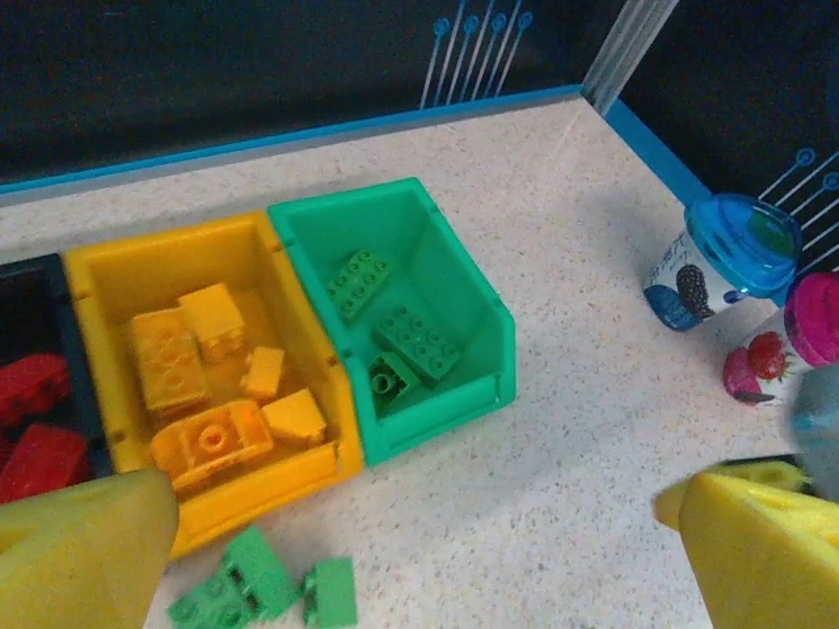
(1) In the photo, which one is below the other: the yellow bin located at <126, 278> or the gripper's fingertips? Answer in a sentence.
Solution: In the photo, the gripper's fingertips are below the yellow bin located at <126, 278>.
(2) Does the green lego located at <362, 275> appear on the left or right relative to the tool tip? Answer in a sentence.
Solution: To reach the green lego located at <362, 275>, the hand has to go left.
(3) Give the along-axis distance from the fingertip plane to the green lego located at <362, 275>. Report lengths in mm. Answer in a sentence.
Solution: Looking down the gripper's axis, the fingertips are behind the green lego located at <362, 275> by 308 millimetres.
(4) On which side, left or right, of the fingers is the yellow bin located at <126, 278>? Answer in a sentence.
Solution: To line up with the yellow bin located at <126, 278>, the gripper must shift left.
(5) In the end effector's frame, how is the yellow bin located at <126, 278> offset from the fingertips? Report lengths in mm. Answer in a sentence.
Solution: The hand-frame displacement from the fingertips to the yellow bin located at <126, 278> is 191 millimetres to the left, 53 millimetres down and 225 millimetres forward.
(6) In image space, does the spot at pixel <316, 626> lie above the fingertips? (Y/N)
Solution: N.
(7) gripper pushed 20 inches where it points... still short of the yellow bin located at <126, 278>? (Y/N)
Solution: N
